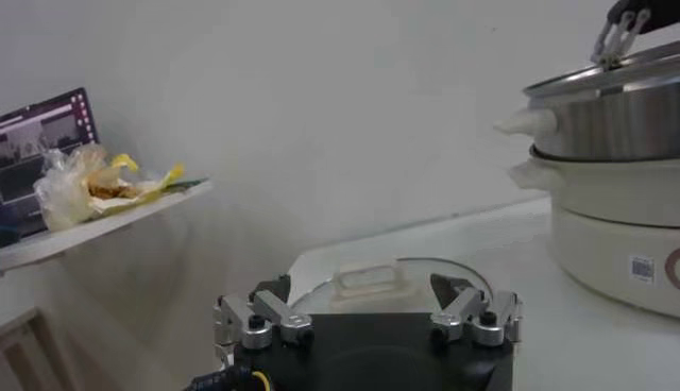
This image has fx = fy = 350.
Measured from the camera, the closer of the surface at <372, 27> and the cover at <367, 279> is the cover at <367, 279>.
